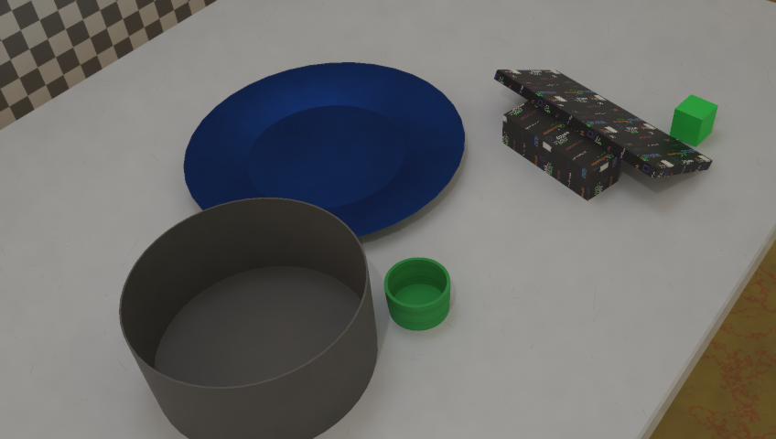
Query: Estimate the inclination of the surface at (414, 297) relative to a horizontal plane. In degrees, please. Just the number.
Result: 0
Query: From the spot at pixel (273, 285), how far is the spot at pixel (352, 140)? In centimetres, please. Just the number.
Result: 16.8
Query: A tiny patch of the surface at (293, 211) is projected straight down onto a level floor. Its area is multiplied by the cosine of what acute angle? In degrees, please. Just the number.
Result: 90
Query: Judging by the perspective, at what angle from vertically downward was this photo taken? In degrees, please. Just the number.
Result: 46
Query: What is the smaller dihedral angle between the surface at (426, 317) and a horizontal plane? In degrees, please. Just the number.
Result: 87
